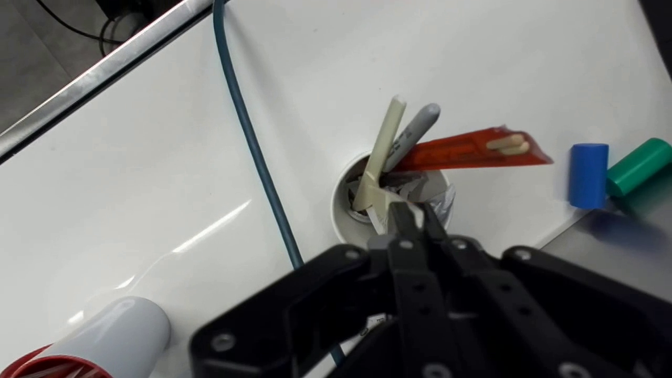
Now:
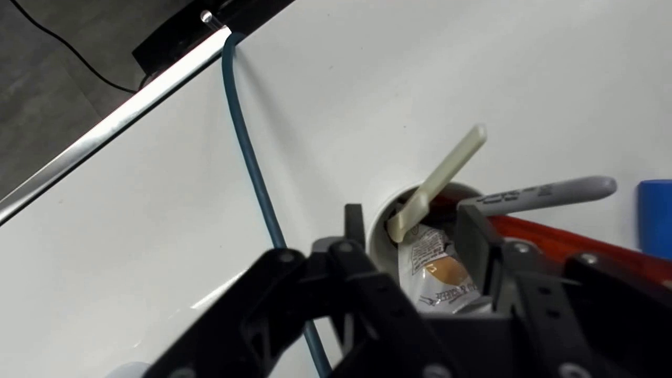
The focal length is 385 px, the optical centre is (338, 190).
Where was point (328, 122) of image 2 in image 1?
[311, 81]
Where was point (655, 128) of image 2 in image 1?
[590, 99]
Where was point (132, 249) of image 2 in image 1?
[125, 194]
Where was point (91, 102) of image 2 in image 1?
[47, 46]
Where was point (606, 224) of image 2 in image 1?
[544, 180]
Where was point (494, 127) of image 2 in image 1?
[458, 93]
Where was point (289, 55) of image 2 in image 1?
[275, 15]
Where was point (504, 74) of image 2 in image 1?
[469, 45]
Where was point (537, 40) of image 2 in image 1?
[499, 15]
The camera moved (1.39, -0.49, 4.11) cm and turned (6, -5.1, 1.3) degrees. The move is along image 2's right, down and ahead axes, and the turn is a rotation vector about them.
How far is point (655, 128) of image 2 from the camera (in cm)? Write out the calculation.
Match in image 1: (590, 99)
Lens distortion: small
With the camera's turn undone = (590, 99) rotated by (-6, 5.1, -1.3) degrees = (634, 130)
Parallax in x = 634 - 655 = -21 px
Pixels from centre = 634 - 338 = 296 px
Depth = (focal length × move right - pixels from centre × move ahead) / parallax = (385 × 1.39 - 296 × 4.11) / (-21) = (535.15 - 1216.56) / (-21) = -681.41 / (-21) = 32.4 cm
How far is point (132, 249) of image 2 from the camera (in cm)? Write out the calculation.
Match in image 1: (125, 194)
Lens distortion: small
With the camera's turn undone = (125, 194) rotated by (-6, 5.1, -1.3) degrees = (167, 238)
Parallax in x = 167 - 132 = 35 px
Pixels from centre = 167 - 338 = -171 px
Depth = (focal length × move right - pixels from centre × move ahead) / parallax = (385 × 1.39 - (-171) × 4.11) / 35 = (535.15 - (-702.81)) / 35 = 1237.96 / 35 = 35.4 cm
